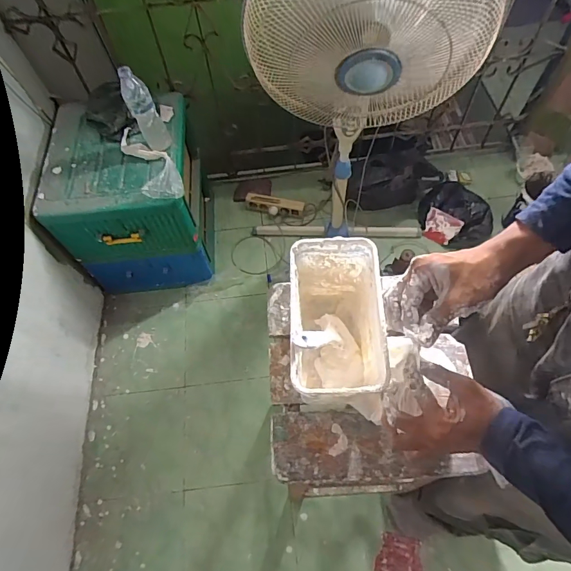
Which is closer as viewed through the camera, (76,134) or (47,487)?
(47,487)

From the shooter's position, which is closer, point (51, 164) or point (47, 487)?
point (47, 487)

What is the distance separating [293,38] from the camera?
2.132 feet

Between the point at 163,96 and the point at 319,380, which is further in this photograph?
the point at 163,96

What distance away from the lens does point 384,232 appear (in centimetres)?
152.6

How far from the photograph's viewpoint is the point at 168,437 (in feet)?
3.947

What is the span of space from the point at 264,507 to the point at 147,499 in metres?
0.333

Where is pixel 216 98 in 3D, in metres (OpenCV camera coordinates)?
(-0.224, -0.606, 1.305)

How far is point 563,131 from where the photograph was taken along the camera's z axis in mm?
1595

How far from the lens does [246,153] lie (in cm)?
150.0

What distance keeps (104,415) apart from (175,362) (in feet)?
0.854

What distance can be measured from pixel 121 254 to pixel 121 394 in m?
0.444

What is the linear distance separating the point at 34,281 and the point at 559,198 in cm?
117.5

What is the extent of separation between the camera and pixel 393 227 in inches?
59.91

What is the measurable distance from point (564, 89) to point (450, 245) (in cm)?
69.3

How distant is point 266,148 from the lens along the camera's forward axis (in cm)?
149.8

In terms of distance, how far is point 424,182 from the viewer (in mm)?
1470

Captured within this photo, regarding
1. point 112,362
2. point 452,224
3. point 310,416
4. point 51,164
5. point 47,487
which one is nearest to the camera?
point 310,416

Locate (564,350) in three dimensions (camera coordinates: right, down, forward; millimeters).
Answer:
(295, 69, 426)

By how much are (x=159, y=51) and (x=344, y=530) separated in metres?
1.433

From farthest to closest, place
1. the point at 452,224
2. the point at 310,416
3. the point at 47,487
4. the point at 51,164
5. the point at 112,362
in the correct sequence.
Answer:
the point at 452,224 > the point at 112,362 > the point at 51,164 > the point at 47,487 > the point at 310,416

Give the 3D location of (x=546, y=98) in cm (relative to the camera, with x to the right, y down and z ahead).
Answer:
(96.7, -69.3, 149.3)

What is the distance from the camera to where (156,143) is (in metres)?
1.092
